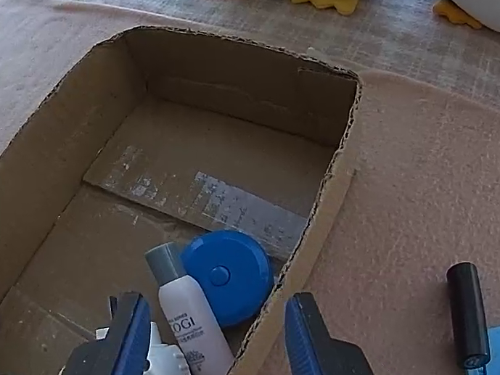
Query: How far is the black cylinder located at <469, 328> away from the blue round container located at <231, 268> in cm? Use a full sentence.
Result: Between the black cylinder located at <469, 328> and the blue round container located at <231, 268>, the distance is 11.7 centimeters.
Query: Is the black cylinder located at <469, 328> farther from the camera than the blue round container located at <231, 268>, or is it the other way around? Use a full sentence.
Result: Of the black cylinder located at <469, 328> and the blue round container located at <231, 268>, the camera is farther from the blue round container.
